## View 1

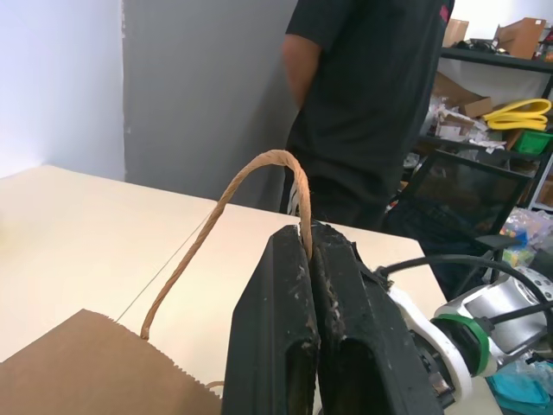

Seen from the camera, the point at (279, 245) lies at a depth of 8 centimeters.
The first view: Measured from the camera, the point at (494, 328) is 26 centimeters away.
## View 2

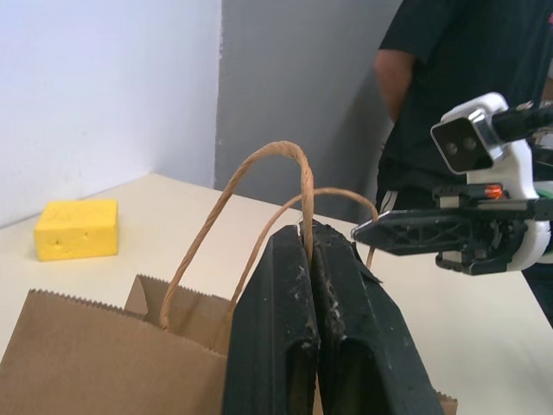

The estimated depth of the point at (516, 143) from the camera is 21 centimeters.
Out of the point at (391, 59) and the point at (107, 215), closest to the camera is the point at (107, 215).
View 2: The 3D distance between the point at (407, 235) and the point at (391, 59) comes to 73 centimeters.
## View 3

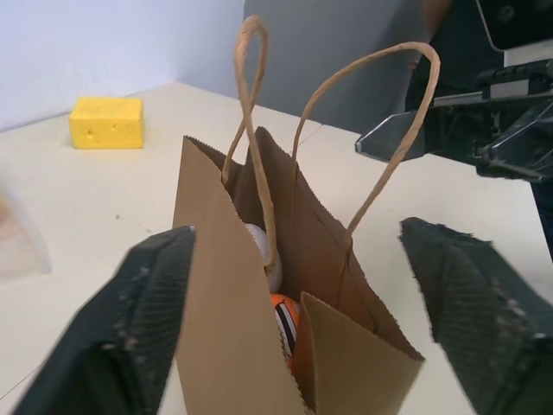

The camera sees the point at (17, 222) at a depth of 36 centimeters.
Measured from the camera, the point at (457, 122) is 19 centimeters away.
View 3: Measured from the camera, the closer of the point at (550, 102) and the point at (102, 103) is the point at (550, 102).
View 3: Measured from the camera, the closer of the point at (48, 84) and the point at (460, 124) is the point at (460, 124).
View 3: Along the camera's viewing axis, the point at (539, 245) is 43 centimeters out.
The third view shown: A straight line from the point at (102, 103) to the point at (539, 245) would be 65 centimeters long.
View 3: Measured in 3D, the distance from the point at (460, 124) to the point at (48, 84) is 64 centimeters.
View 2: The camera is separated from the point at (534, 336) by 40 centimeters.
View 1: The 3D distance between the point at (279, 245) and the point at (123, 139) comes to 96 centimeters.
